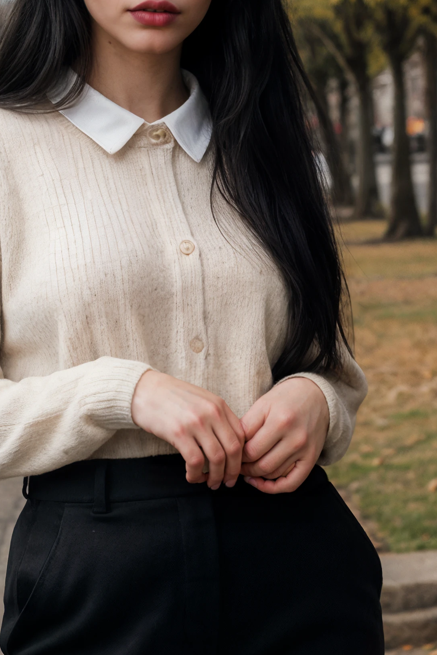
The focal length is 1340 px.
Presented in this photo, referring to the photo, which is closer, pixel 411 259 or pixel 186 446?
pixel 186 446

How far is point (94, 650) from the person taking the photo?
5.51 feet

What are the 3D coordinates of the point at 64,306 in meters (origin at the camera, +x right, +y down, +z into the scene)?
(-0.20, -0.03, 1.73)

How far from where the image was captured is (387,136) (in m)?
72.8

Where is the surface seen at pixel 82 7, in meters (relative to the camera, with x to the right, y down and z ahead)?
(-0.20, -0.46, 1.93)

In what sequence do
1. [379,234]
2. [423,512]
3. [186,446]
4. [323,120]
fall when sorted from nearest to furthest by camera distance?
[186,446]
[423,512]
[323,120]
[379,234]

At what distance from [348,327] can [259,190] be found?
0.34 metres

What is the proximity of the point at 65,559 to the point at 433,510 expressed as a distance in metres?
3.83

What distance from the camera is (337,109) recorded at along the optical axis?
128 feet

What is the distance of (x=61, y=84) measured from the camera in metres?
1.89

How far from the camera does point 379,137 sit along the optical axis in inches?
2589

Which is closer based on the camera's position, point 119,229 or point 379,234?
point 119,229

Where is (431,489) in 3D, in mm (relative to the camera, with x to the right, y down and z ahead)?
(894, 682, 5715)

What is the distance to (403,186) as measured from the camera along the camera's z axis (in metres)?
20.5

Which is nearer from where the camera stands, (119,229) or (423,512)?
(119,229)

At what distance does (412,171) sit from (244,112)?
20912mm

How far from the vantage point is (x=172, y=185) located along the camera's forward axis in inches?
73.0

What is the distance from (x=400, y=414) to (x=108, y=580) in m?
5.91

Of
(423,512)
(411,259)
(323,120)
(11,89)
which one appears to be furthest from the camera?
(411,259)

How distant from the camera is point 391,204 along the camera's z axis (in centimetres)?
2058

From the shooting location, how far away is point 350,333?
2157 millimetres

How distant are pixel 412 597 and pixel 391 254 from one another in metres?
14.0

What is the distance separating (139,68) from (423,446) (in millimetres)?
4945
